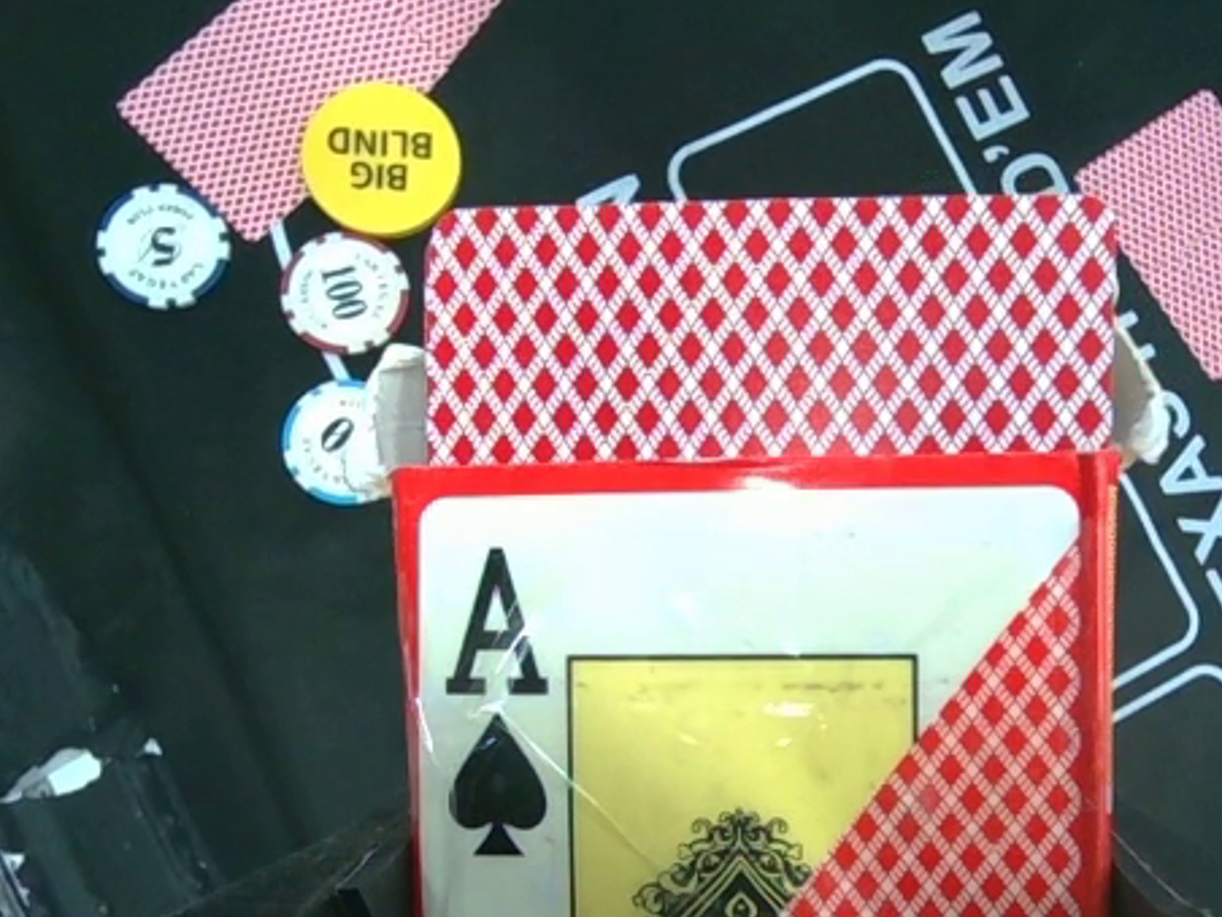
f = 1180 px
Q1. open gripper how much for the red-backed card at (x=785, y=325), in centimetres?
A1. 2.3 centimeters

Q2. How long would the red-backed card at (x=785, y=325) be if I held it up to a ruler, in centimetres?
A2. 6.3 centimeters

